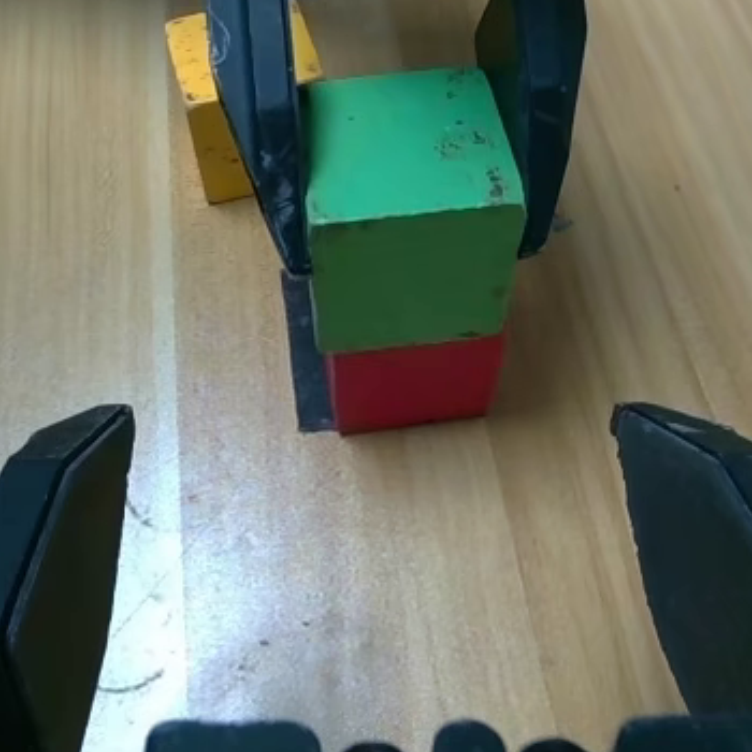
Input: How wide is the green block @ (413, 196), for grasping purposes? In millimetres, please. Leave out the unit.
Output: 38
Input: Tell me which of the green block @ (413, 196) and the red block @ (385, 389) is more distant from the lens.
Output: red block
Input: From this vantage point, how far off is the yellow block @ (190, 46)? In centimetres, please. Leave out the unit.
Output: 23.8
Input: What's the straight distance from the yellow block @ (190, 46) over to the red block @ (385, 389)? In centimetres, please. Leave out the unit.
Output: 11.5
